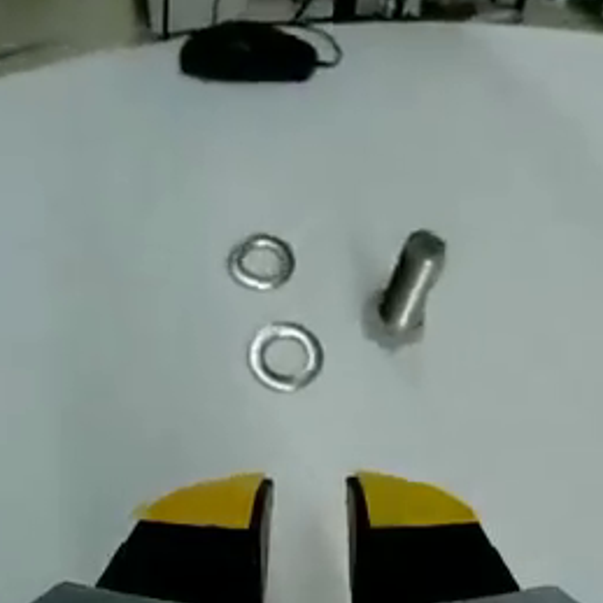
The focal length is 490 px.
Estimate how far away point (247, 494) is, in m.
0.094
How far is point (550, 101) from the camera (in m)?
0.411
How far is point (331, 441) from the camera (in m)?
0.214
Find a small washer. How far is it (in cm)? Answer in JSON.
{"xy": [275, 334], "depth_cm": 24.6}
